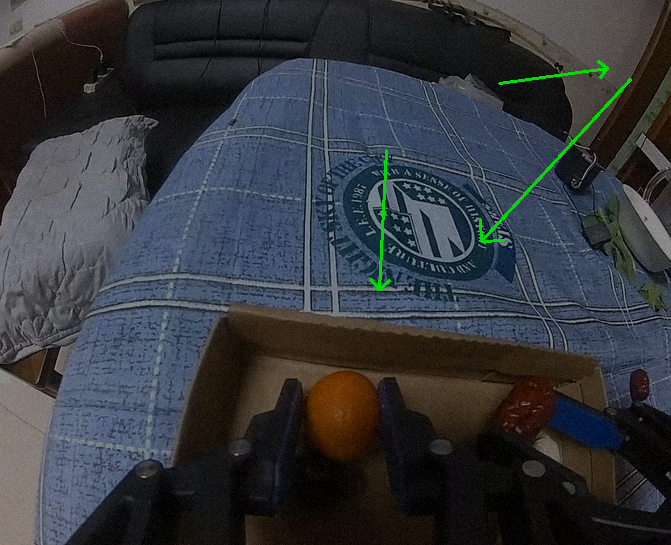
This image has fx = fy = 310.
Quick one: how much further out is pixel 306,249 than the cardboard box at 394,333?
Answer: 6.2 cm.
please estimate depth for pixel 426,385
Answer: 13.9 cm.
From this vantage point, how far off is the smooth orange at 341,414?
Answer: 9.6 cm.
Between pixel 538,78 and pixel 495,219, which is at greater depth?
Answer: Pixel 538,78.
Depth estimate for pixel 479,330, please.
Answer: 16.1 cm.
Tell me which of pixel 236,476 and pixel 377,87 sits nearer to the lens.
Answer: Pixel 236,476.
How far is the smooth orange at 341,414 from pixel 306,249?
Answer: 10.1 cm.
